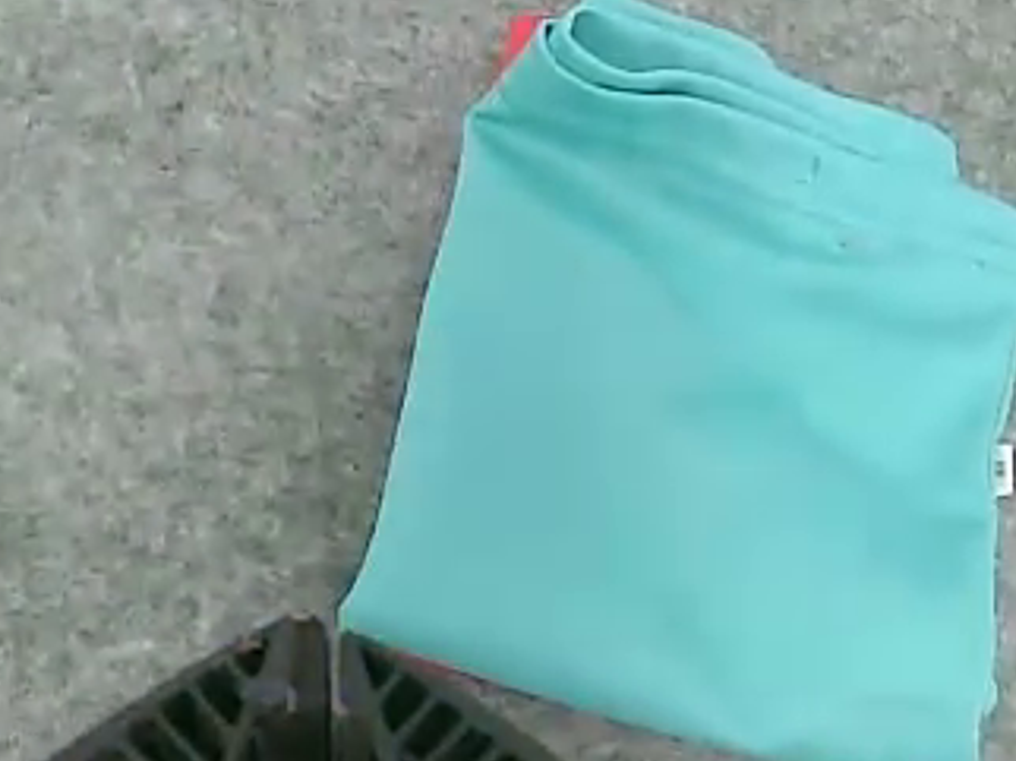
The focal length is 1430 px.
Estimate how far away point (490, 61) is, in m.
0.372
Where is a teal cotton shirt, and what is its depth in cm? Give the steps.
Location: (689, 494)
Opposite edges: (649, 725), (813, 89)
Span in pixels = sqrt((813 - 649)^2 + (725 - 89)^2) = 657 px
Actual span: about 15.3 cm
Distance from the camera = focal length * actual span / span in pixels = 1430 * 15.3 / 657 = 33.3 cm
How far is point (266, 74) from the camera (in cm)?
35.4
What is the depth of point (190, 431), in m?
0.327
